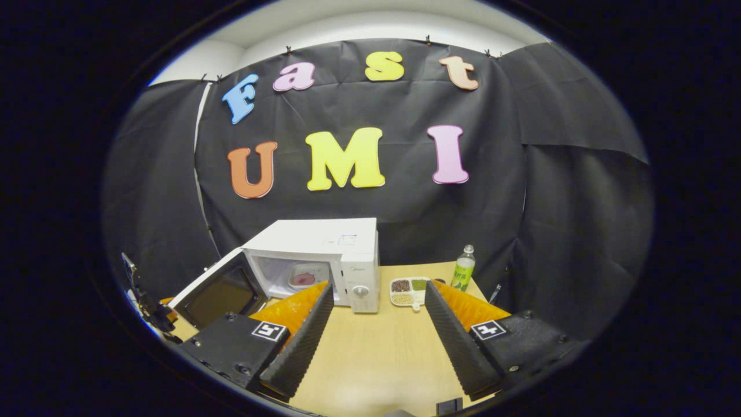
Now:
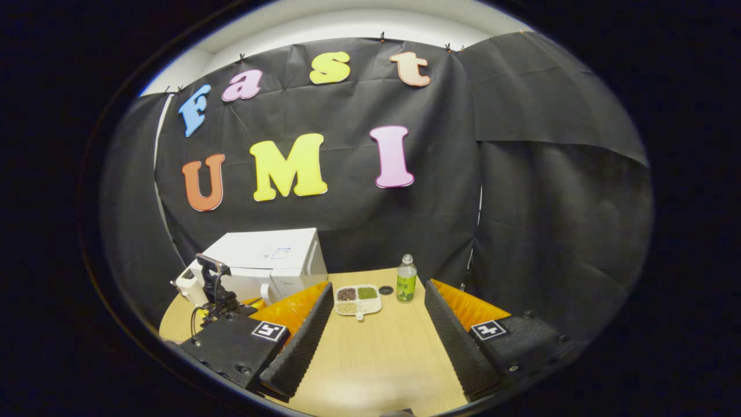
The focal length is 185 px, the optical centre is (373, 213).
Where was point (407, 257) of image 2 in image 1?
[469, 247]
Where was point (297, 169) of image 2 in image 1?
[355, 161]
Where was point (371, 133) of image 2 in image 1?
[429, 131]
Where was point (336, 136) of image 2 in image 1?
[394, 131]
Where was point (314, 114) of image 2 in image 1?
[372, 109]
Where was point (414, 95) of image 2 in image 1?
[465, 97]
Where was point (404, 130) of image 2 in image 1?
[459, 129]
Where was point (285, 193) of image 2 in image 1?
[341, 184]
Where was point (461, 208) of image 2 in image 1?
[507, 208]
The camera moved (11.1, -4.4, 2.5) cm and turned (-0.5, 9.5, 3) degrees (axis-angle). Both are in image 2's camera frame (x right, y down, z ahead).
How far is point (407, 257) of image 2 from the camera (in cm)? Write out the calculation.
In image 1: (469, 247)
Lens distortion: too large to triangulate
Depth by eye ≈ 52.5 cm
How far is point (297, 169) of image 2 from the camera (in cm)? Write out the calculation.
In image 1: (355, 161)
Lens distortion: too large to triangulate
Depth by eye ≈ 74.4 cm
